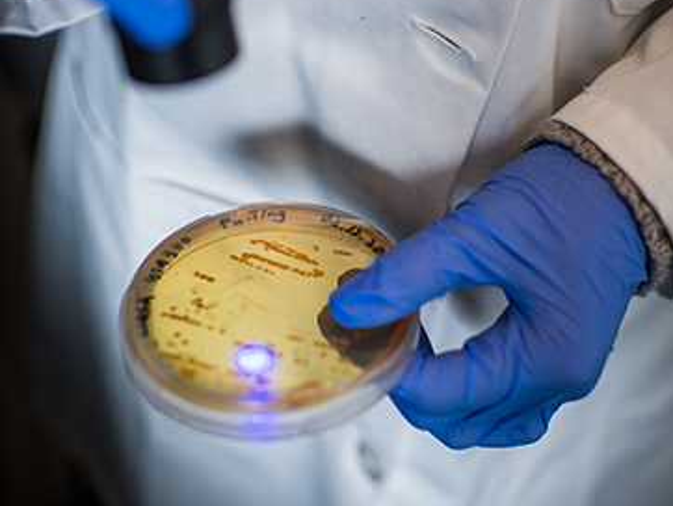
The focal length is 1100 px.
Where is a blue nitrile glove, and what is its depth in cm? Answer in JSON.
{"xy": [541, 287], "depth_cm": 36.0}
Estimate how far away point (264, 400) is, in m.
0.345
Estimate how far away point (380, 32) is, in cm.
39.2
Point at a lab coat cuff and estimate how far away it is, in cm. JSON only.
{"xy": [633, 199], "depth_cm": 35.9}
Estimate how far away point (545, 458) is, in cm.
48.0
